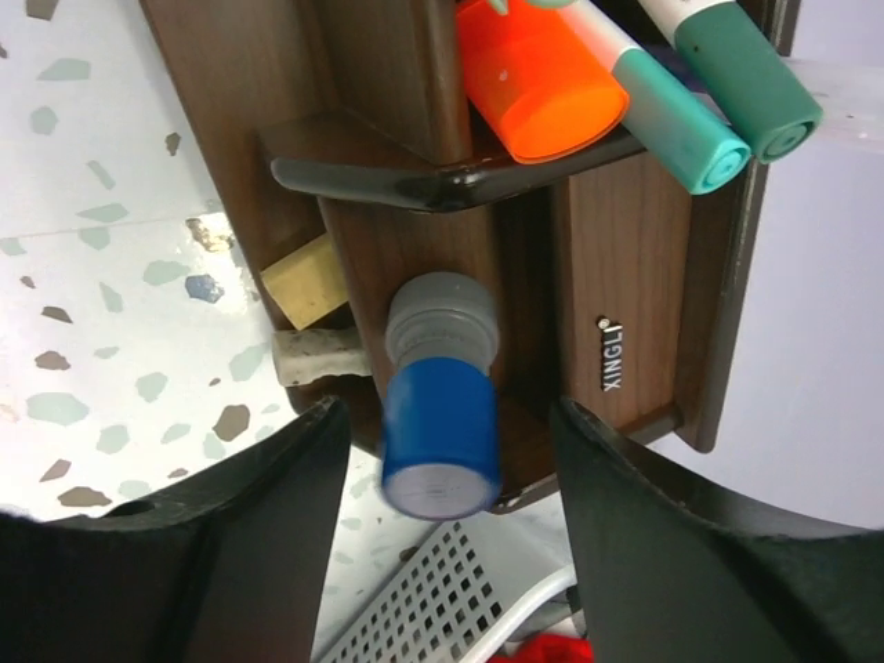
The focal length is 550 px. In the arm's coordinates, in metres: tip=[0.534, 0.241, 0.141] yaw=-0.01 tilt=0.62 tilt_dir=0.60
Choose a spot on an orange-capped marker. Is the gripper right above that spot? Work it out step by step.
Orange-capped marker: pixel (542, 90)
Spot straight below the gripper: (393, 346)
Error right in the image ~ 0.009 m
Error up in the image ~ 0.080 m
Image right, in the arm's axes = (cos(yaw), sin(yaw)) = (cos(-0.01), sin(-0.01)) = (1.000, -0.010)
Image up, in the arm's axes = (-sin(yaw), cos(yaw)) = (0.010, 1.000)
Move = error right * image right + error up * image up = 0.009 * (1.000, -0.010) + 0.080 * (0.010, 1.000) = (0.010, 0.080) m
Goal = tip + move = (0.534, 0.241) + (0.010, 0.080) = (0.544, 0.321) m
Length of the move = sqrt(0.010**2 + 0.080**2) = 0.081 m
Lined up (within 0.02 m)? 0.081 >= 0.02, so no
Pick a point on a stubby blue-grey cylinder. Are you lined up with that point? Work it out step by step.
Stubby blue-grey cylinder: pixel (439, 473)
Spot straight below the gripper: (393, 346)
Error right in the image ~ -0.017 m (measured in the arm's xy plane; from this camera angle, the point appears right of the landing spot)
Error up in the image ~ 0.006 m (measured in the arm's xy plane; from this camera angle, the point appears below the landing spot)
Image right, in the arm's axes = (cos(yaw), sin(yaw)) = (cos(-0.01), sin(-0.01)) = (1.000, -0.010)
Image up, in the arm's axes = (-sin(yaw), cos(yaw)) = (0.010, 1.000)
Move = error right * image right + error up * image up = -0.017 * (1.000, -0.010) + 0.006 * (0.010, 1.000) = (-0.017, 0.006) m
Goal = tip + move = (0.534, 0.241) + (-0.017, 0.006) = (0.517, 0.247) m
Length of the move = sqrt((-0.017)**2 + 0.006**2) = 0.018 m
Lined up (within 0.02 m)? 0.018 < 0.02, so yes
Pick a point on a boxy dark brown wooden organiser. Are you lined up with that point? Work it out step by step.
Boxy dark brown wooden organiser: pixel (326, 107)
Spot straight below the gripper: (393, 346)
Error right in the image ~ -0.002 m
Error up in the image ~ 0.068 m
Image right, in the arm's axes = (cos(yaw), sin(yaw)) = (cos(-0.01), sin(-0.01)) = (1.000, -0.010)
Image up, in the arm's axes = (-sin(yaw), cos(yaw)) = (0.010, 1.000)
Move = error right * image right + error up * image up = -0.002 * (1.000, -0.010) + 0.068 * (0.010, 1.000) = (-0.001, 0.068) m
Goal = tip + move = (0.534, 0.241) + (-0.001, 0.068) = (0.533, 0.309) m
Length of the move = sqrt((-0.001)**2 + 0.068**2) = 0.068 m
Lined up (within 0.02 m)? 0.068 >= 0.02, so no
